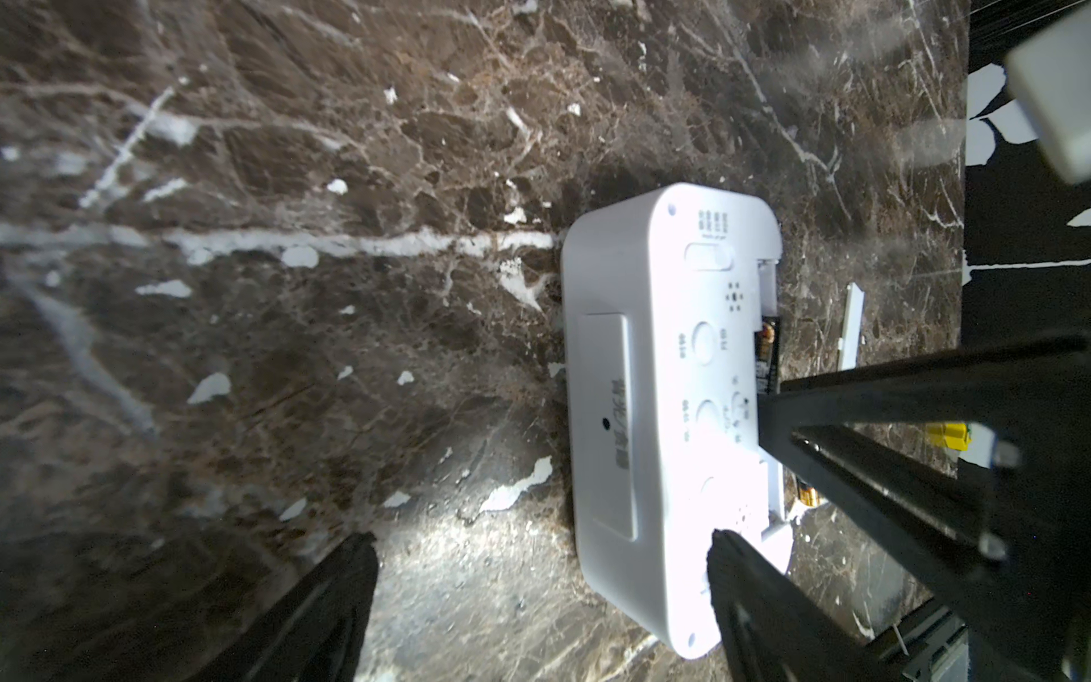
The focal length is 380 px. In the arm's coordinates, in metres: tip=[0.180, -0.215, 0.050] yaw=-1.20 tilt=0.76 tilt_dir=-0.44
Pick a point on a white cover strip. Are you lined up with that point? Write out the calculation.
White cover strip: pixel (850, 325)
Where the gripper would land if it went straight down: (471, 497)
Error right in the picture ≈ 0.306 m
Error up in the picture ≈ 0.057 m
Picture right, in the arm's axes = (cos(yaw), sin(yaw)) = (cos(-1.20), sin(-1.20)) = (0.362, -0.932)
Picture up, in the arm's axes = (-sin(yaw), cos(yaw)) = (0.932, 0.362)
Move = error right × picture right + error up × picture up = 0.306 × (0.362, -0.932) + 0.057 × (0.932, 0.362) = (0.164, -0.265) m
Goal = tip + move = (0.180, -0.215) + (0.164, -0.265) = (0.344, -0.480) m
Distance to move = √(0.164² + (-0.265)²) = 0.312 m
Lined up (within 0.02 m)? 0.312 ≥ 0.02, so no
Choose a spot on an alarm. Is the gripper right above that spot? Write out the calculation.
Alarm: pixel (649, 383)
Where the gripper would land if it went straight down: (471, 497)
Error right in the picture ≈ 0.033 m
Error up in the picture ≈ 0.036 m
Picture right, in the arm's axes = (cos(yaw), sin(yaw)) = (cos(-1.20), sin(-1.20)) = (0.362, -0.932)
Picture up, in the arm's axes = (-sin(yaw), cos(yaw)) = (0.932, 0.362)
Move = error right × picture right + error up × picture up = 0.033 × (0.362, -0.932) + 0.036 × (0.932, 0.362) = (0.045, -0.018) m
Goal = tip + move = (0.180, -0.215) + (0.045, -0.018) = (0.225, -0.233) m
Distance to move = √(0.045² + (-0.018)²) = 0.048 m
Lined up (within 0.02 m)? 0.048 ≥ 0.02, so no
